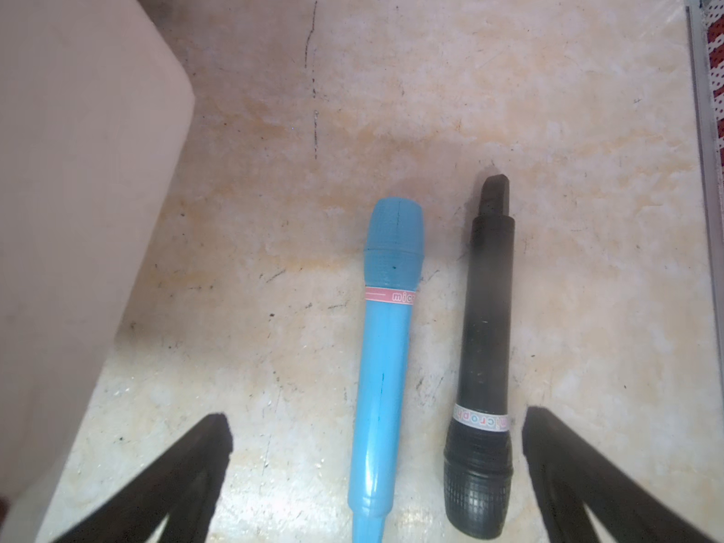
fingers to the black microphone at x=478, y=471 forward along the approach axis: 57mm
the black microphone at x=478, y=471 lateral displacement from the gripper axis: 65mm right
distance from fingertips to the blue microphone at x=393, y=251: 134mm
